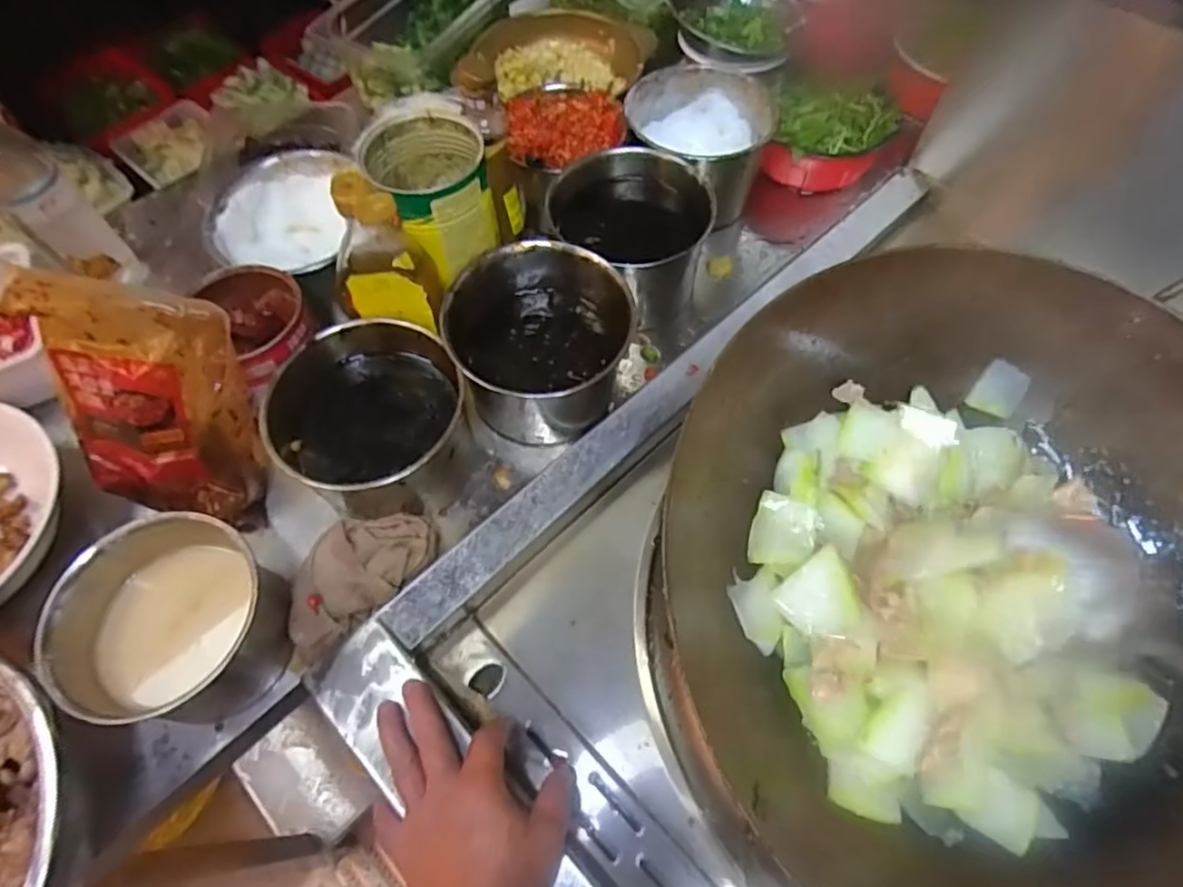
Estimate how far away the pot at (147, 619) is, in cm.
46.2
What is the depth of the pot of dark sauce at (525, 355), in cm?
57.8
